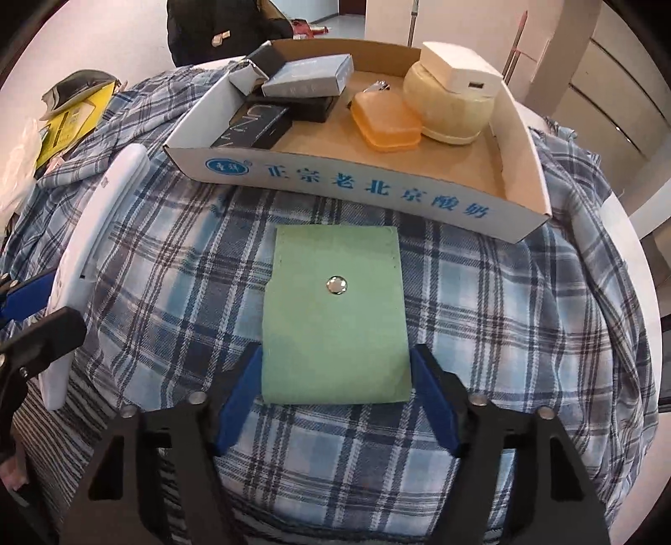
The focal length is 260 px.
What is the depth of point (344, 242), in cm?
14.0
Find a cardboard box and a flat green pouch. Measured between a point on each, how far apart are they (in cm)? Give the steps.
Cardboard box: pixel (356, 180), depth ≈ 12.7 cm
Flat green pouch: pixel (336, 318), depth ≈ 12.6 cm
Difference in the image plane ≈ 7.1 cm
Depth difference = 12.7 - 12.6 = 0.1 cm
Total distance = √(difference in the image plane² + depth difference²) = √(7.1² + 0.1²) = 7.1 cm
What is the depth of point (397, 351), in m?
0.119
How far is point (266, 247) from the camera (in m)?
0.143
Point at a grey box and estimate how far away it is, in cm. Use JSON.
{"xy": [308, 78], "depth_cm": 14.6}
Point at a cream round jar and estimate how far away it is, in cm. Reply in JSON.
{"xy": [453, 109], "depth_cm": 13.5}
